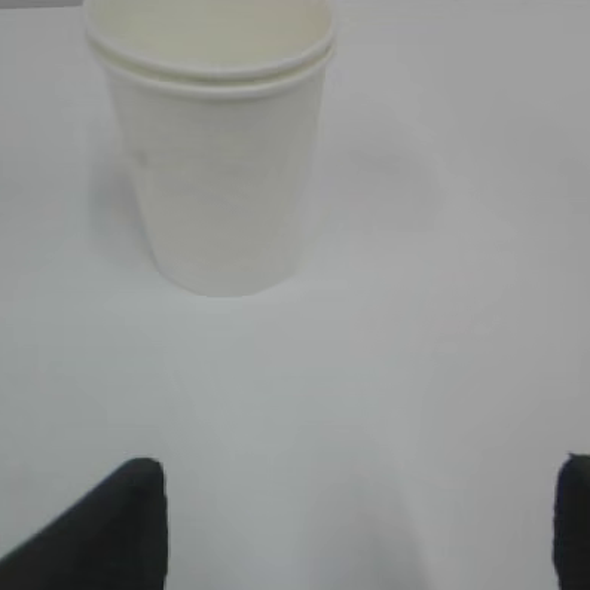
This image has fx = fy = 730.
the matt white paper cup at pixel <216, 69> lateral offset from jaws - 3.6 centimetres to the left
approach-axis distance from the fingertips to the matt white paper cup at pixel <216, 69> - 9.3 centimetres
